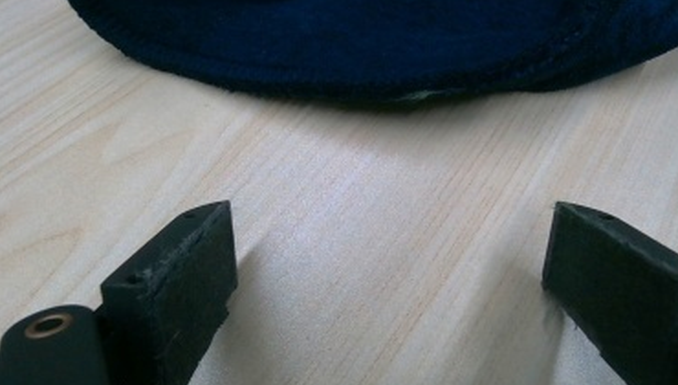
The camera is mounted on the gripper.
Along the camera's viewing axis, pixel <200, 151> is 126 mm out.
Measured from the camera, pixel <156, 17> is 139 mm away.
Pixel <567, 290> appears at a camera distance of 81 mm.
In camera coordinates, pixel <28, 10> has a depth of 160 mm.
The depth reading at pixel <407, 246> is 108 mm.
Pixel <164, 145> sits 127 mm from the camera.
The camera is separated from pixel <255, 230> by 112 mm.
